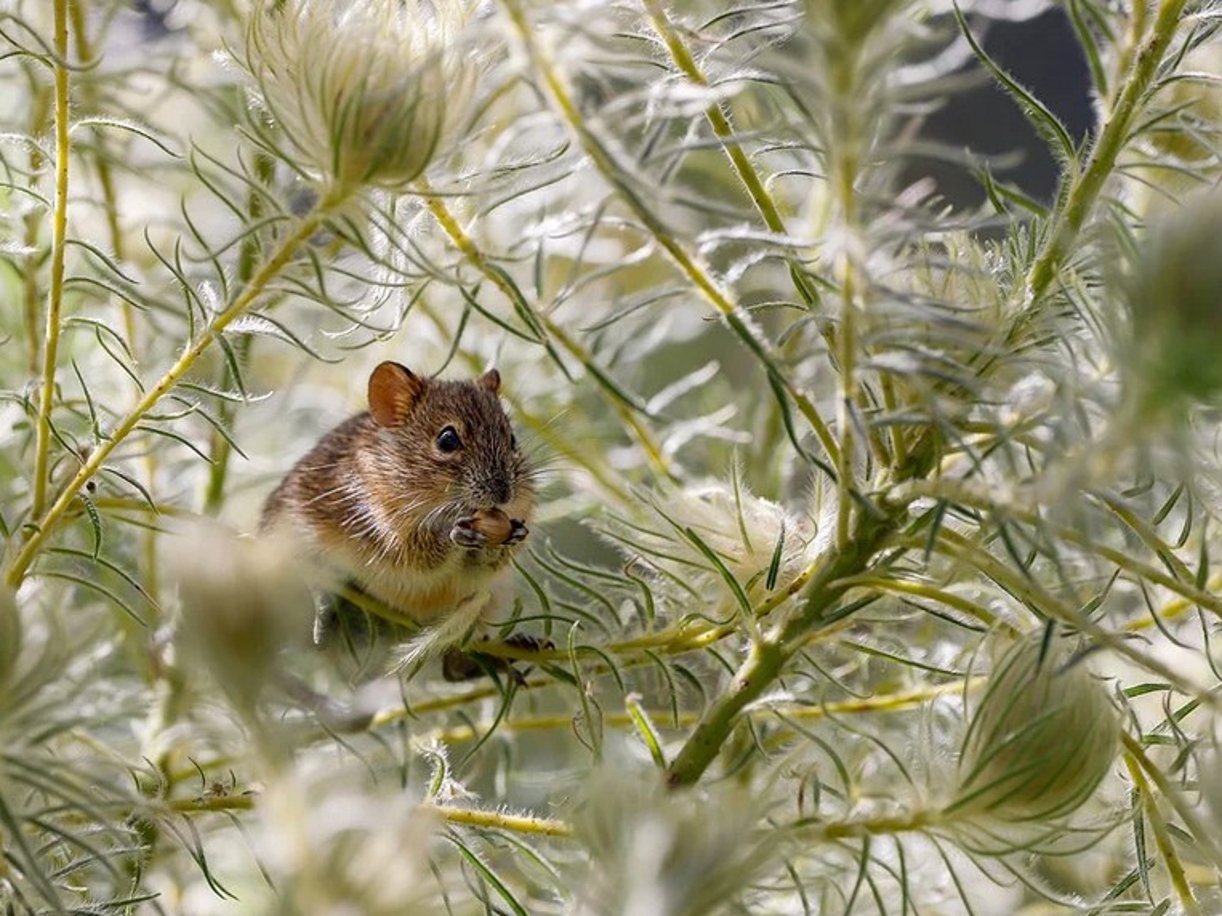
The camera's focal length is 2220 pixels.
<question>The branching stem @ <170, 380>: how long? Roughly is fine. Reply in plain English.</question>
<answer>At full length, the branching stem @ <170, 380> measures close to 9 centimeters.</answer>
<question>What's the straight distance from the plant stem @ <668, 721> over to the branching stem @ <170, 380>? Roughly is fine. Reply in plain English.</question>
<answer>distance from the plant stem @ <668, 721> to the branching stem @ <170, 380> is roughly 13 centimeters</answer>
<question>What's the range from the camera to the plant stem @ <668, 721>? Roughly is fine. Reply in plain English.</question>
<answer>The range from the camera to the plant stem @ <668, 721> is 47 centimeters.</answer>
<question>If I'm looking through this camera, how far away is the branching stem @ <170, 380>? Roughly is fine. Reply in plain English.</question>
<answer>The camera's distance to the branching stem @ <170, 380> comes out to 42 centimeters.</answer>
